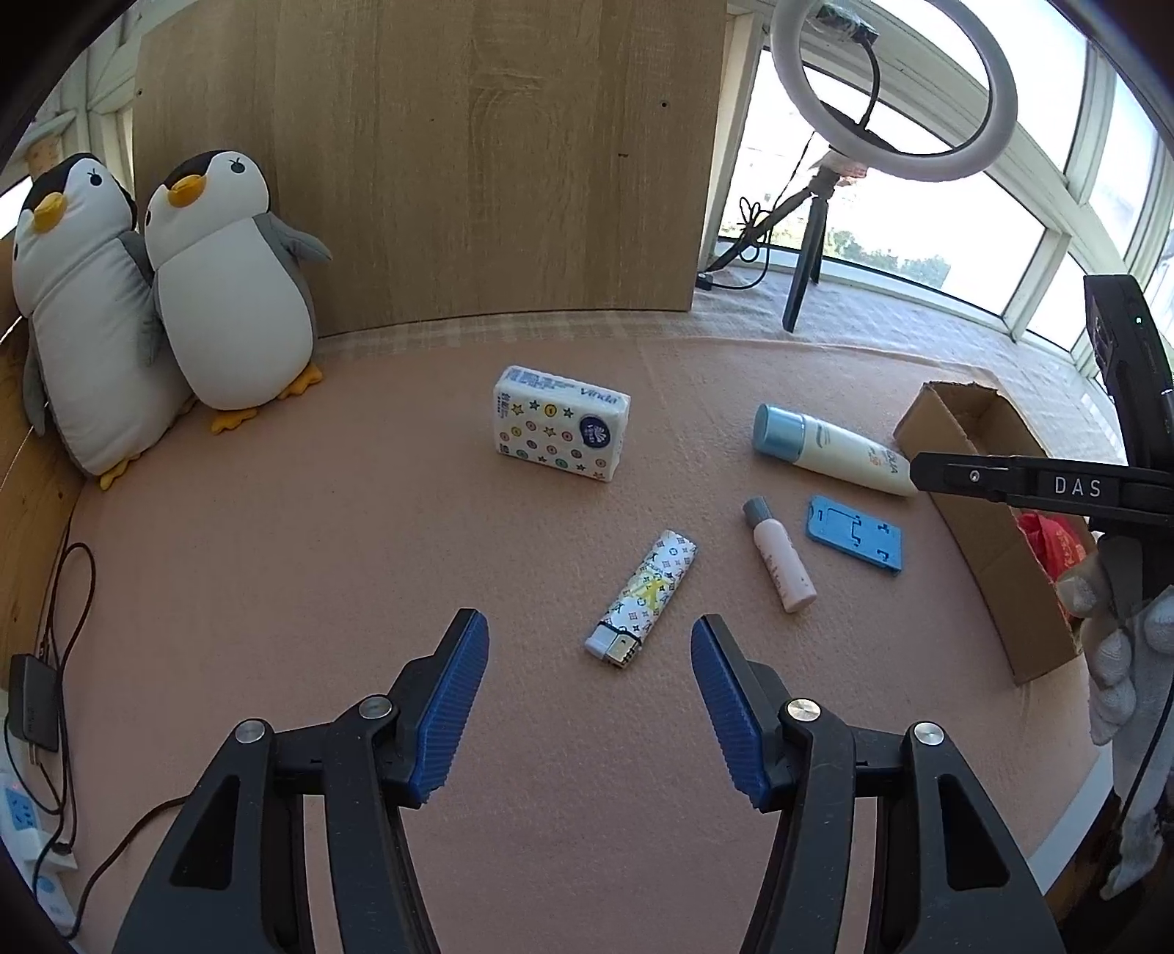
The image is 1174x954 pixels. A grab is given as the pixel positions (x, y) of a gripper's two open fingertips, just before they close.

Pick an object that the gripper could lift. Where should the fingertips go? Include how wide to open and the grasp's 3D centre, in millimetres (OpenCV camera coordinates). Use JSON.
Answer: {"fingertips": [[489, 415], [634, 443]], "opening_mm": 89, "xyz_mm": [-18, -43, 265]}

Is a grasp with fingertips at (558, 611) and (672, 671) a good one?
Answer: Yes

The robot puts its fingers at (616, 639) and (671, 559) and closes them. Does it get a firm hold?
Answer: No

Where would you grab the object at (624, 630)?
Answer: [[608, 576], [680, 621]]

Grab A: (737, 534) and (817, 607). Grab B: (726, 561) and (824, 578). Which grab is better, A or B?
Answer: B

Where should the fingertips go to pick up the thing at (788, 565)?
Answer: [[744, 497], [806, 622]]

